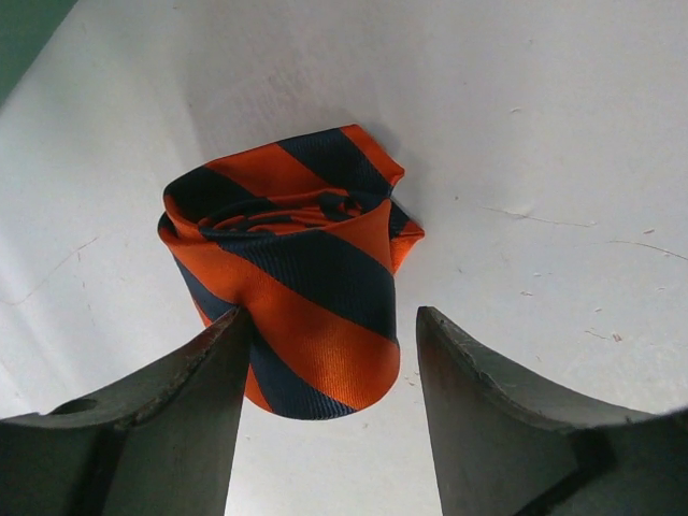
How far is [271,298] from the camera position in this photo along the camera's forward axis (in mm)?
129

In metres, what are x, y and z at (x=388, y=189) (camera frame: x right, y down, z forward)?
(0.016, -0.024, 0.162)

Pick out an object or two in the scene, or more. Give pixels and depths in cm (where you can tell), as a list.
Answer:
- red-orange tie [297,269]
- pale table [582,129]: 13.4 cm

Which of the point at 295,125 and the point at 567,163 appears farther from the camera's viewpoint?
the point at 295,125

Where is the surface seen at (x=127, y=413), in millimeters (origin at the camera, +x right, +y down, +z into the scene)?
(-30, 22, 64)

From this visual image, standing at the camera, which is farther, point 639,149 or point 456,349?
point 639,149

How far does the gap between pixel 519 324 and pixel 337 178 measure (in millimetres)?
84

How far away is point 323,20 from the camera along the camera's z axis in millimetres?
155

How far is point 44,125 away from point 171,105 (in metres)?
0.093

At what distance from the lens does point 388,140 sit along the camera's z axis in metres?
0.161

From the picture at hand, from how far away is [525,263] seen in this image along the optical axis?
156 millimetres

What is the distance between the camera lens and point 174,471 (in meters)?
0.075

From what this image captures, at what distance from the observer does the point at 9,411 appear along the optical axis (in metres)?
0.416

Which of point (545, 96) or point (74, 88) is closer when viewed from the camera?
point (545, 96)

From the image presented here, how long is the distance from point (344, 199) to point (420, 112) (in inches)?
1.52

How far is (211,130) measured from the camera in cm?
19.3

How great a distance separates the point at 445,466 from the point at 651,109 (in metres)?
0.109

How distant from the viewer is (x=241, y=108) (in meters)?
0.183
